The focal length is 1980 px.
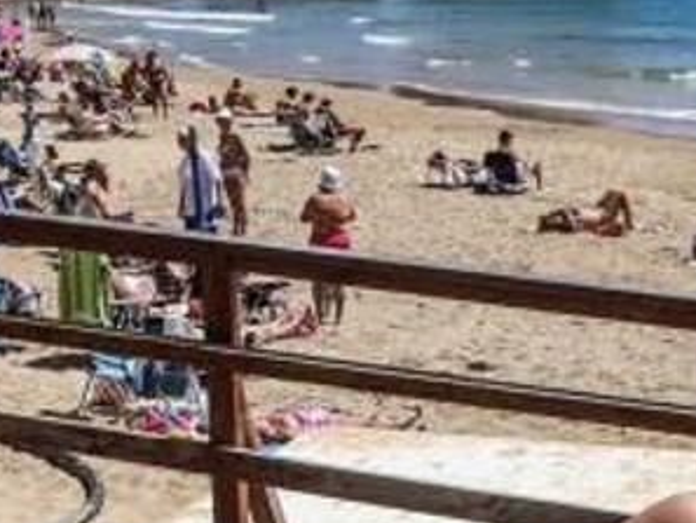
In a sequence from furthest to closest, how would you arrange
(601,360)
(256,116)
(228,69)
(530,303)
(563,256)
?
1. (228,69)
2. (256,116)
3. (563,256)
4. (601,360)
5. (530,303)

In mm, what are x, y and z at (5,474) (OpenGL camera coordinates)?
(-1475, -920, -8565)

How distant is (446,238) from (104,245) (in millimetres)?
14930

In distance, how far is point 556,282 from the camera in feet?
11.1

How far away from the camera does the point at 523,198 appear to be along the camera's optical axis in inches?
850

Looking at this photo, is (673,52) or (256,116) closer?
(256,116)

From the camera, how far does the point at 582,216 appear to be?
1886 centimetres

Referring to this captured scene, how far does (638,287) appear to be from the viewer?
341 cm

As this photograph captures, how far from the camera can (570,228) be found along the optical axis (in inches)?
738

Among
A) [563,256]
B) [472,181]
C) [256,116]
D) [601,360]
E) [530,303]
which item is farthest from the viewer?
[256,116]

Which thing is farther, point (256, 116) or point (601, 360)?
point (256, 116)

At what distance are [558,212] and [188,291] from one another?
6642 millimetres

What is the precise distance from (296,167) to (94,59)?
10.1 metres

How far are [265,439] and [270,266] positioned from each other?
503 cm

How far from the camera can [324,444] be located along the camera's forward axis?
8.26 meters

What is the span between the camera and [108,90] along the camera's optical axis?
32.3 m

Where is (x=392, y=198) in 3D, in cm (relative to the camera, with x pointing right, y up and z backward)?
(49, 69, -2176)

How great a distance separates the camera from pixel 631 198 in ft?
70.9

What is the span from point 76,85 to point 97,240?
95.2ft

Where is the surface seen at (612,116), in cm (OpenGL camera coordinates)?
(461, 253, -3448)

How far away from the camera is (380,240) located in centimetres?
1865

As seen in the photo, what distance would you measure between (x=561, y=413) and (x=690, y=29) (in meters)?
70.5
